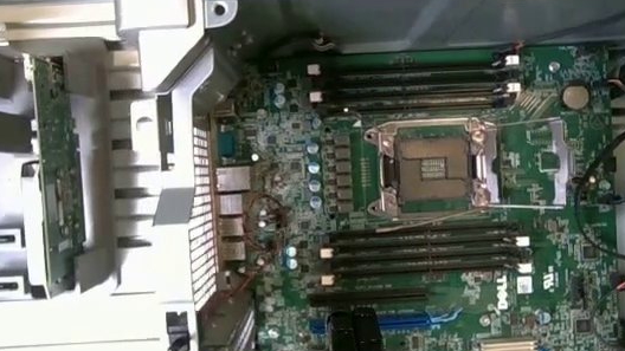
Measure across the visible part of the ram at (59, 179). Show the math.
Physical span ≈ 16.1 cm
Edges: (51, 58), (67, 289)
Span in pixels = √((67 - 51)² + (289 - 58)²) = 232 px
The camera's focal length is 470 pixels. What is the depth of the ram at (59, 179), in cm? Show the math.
Distance = focal length × physical span / span in pixels = 470 × 16.1 / 232 = 32.6 cm
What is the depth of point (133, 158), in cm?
37.6
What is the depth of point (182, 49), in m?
0.21
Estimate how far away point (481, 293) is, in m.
0.36
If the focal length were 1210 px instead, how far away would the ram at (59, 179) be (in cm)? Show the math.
Distance = focal length × physical span / span in pixels = 1210 × 16.1 / 232 = 84.0 cm
